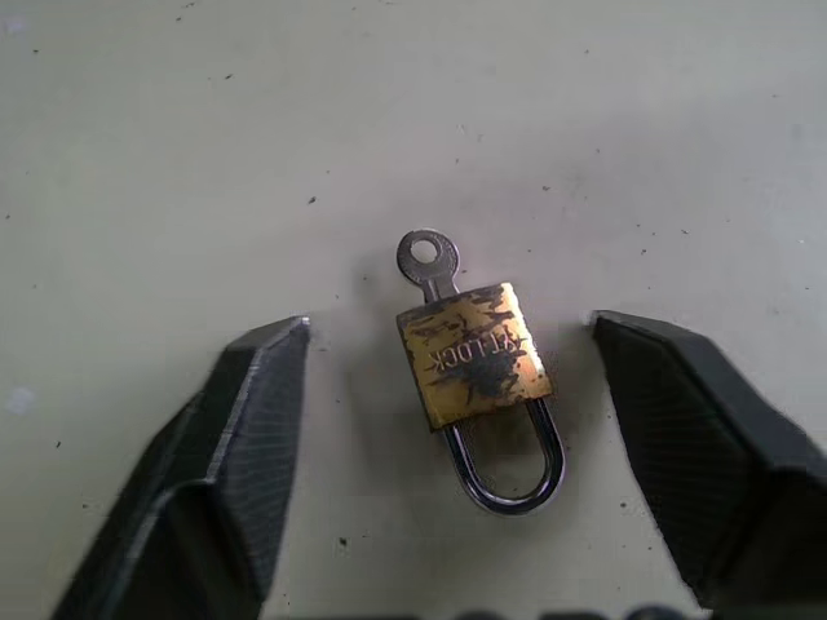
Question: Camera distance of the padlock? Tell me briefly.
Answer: The z-distance from the camera to the padlock is 9.0 cm.

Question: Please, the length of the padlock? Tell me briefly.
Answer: Taking its longest dimension, the padlock measures about 5.7 cm.

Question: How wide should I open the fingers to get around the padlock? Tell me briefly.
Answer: The real-world width of the padlock is close to 2.2 cm.

